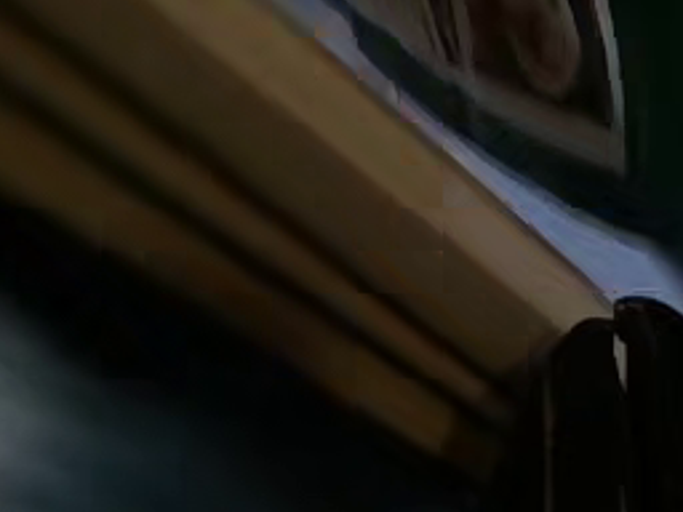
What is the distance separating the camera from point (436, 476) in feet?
0.354

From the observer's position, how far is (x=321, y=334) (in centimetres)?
10.0

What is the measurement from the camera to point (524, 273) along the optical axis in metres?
0.099

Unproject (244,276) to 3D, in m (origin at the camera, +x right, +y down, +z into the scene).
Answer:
(-0.008, 0.002, 0.096)

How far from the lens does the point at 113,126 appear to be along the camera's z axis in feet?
0.286

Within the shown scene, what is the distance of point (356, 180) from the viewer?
0.091 m

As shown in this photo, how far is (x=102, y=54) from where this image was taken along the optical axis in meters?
0.084

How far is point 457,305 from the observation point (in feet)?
0.327

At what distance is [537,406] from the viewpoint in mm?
91

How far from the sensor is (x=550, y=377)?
93 millimetres

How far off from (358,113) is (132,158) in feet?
0.060

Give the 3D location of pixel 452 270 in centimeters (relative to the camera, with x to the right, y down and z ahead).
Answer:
(1.0, 0.1, 9.7)

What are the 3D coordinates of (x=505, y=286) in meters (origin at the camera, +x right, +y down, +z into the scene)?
(0.015, 0.003, 0.098)
